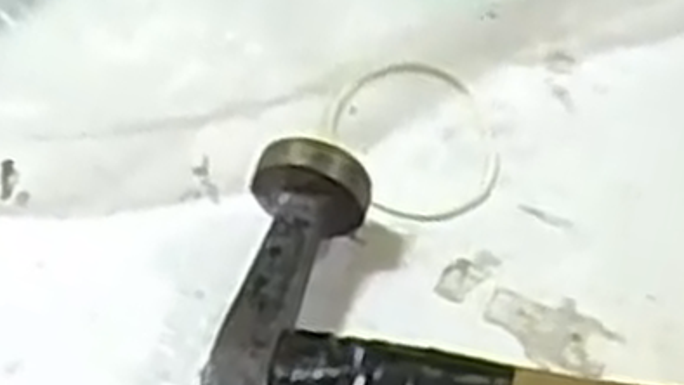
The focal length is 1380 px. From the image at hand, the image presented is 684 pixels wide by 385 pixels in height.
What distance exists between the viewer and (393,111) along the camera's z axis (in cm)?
36.6

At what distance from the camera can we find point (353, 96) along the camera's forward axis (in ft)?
1.208

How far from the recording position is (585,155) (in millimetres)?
357

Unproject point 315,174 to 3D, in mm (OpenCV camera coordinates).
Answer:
(-6, -4, 324)

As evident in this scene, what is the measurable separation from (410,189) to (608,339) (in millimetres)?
63

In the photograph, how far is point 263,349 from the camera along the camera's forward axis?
11.64 inches

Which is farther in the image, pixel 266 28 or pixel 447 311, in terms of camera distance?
pixel 266 28

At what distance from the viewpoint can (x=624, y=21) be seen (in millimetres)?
384

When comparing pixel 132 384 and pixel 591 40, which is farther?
pixel 591 40

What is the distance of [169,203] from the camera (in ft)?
1.150

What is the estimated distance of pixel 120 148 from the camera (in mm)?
357

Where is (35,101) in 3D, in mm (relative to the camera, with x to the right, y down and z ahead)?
(-80, -24, 363)

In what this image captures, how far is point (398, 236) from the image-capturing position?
34.1 centimetres

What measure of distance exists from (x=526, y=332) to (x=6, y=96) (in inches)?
5.83

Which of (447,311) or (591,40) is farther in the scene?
(591,40)

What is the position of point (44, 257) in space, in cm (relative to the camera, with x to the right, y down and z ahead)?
(-7.3, 1.6, 33.9)

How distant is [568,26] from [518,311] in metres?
0.095

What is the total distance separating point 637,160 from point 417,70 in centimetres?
6.4

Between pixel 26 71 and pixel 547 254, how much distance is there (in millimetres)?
144

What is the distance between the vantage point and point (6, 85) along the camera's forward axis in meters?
0.364

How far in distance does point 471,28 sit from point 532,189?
0.055m
